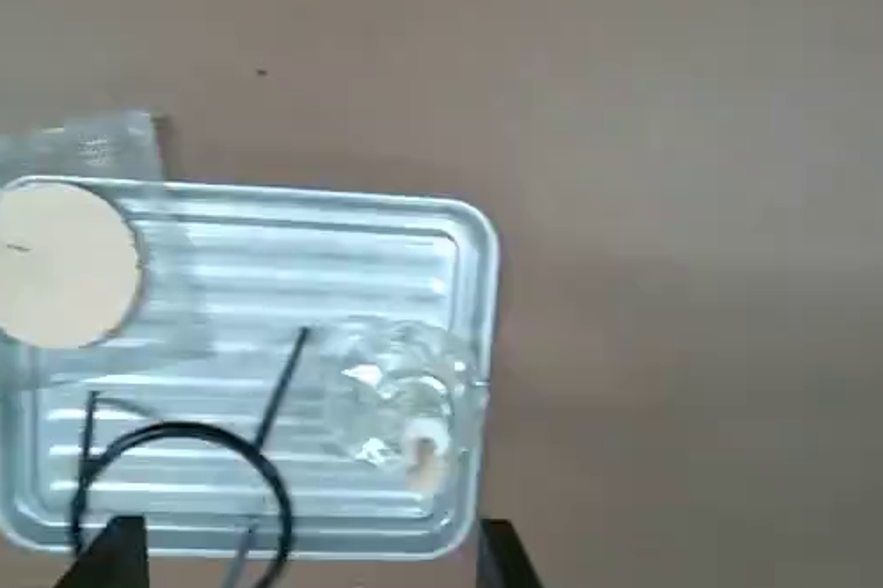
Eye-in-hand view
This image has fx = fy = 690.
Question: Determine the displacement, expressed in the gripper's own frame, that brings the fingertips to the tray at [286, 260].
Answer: left 2.9 centimeters, up 5.3 centimeters, forward 21.3 centimeters

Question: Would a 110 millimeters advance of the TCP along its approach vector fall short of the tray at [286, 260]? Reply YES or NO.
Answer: YES

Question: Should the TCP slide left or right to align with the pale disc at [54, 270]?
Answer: left

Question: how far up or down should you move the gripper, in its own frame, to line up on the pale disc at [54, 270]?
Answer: up 4.9 centimeters

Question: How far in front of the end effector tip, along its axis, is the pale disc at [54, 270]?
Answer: 19.2 centimeters

